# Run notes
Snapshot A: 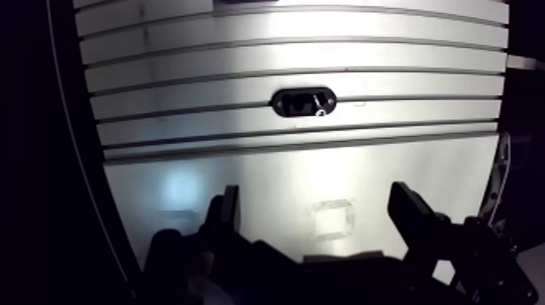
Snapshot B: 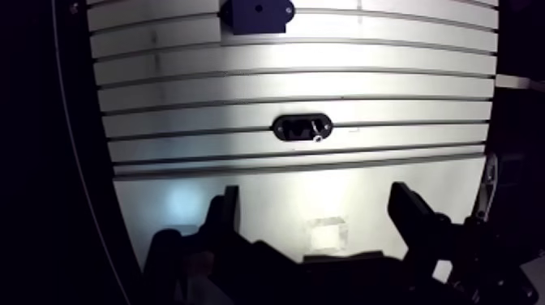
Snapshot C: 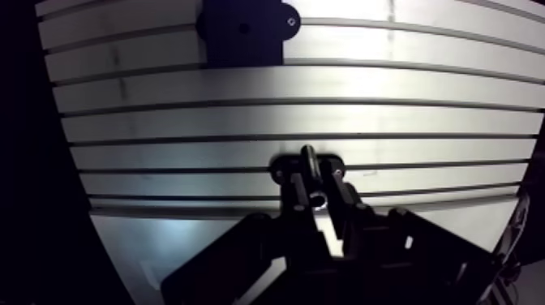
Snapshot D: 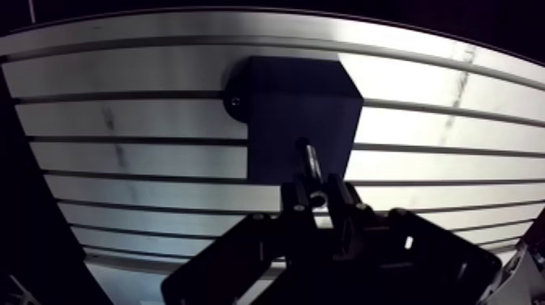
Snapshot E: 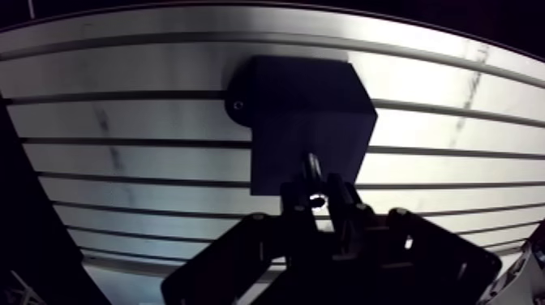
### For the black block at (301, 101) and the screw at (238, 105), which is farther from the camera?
the screw

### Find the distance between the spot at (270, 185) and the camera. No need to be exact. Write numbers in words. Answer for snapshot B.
twenty-three inches

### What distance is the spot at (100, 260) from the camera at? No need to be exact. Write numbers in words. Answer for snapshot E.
sixteen inches

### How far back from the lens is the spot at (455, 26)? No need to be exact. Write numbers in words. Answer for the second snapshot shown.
nineteen inches

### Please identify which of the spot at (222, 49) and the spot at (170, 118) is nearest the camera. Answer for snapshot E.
the spot at (222, 49)

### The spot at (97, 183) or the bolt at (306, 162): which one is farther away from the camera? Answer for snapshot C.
the spot at (97, 183)

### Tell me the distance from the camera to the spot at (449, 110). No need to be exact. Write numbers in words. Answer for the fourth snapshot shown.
eleven inches

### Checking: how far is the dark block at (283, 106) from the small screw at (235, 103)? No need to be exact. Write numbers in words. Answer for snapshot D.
three inches

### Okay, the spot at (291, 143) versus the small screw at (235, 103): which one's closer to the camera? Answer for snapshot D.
the spot at (291, 143)

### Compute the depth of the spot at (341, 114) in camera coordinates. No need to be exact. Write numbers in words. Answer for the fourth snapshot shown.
eight inches

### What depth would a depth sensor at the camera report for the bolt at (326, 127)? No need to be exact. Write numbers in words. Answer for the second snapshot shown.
twenty-one inches

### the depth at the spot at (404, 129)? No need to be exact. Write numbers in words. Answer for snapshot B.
twenty-two inches

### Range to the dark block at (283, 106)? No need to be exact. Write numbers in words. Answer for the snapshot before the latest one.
eight inches

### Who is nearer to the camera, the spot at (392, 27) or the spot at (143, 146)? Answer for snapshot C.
the spot at (392, 27)

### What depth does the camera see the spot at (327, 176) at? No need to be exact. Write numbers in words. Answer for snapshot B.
twenty-two inches

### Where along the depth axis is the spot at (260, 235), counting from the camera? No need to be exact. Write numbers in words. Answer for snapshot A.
twenty-four inches

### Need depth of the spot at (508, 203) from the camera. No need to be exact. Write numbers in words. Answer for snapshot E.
fourteen inches

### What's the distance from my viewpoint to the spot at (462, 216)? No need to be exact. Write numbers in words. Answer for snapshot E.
fourteen inches

